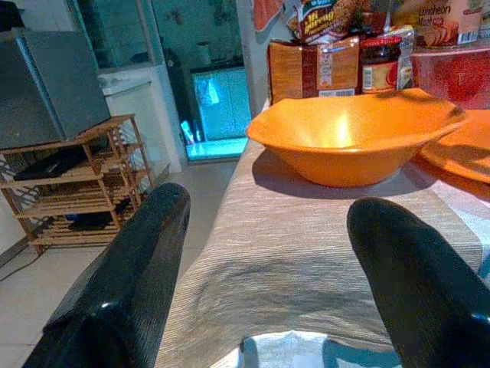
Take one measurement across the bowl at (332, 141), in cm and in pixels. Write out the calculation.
Physical size ≈ 13.0 cm
Edges: (267, 147), (451, 132)
Size in the image = √((451 − 267)² + (147 − 132)²) = 185 px
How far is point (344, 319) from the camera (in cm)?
24.0
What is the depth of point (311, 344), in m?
0.259
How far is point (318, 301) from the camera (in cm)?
23.5
